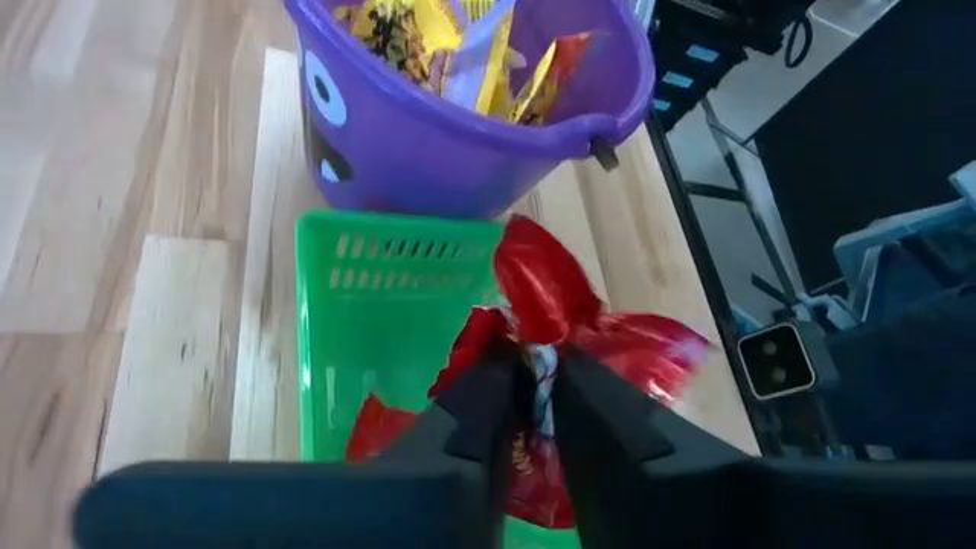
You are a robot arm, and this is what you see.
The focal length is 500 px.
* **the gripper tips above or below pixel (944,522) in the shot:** above
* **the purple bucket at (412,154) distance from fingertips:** 11.5 centimeters
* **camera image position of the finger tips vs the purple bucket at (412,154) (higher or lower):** lower
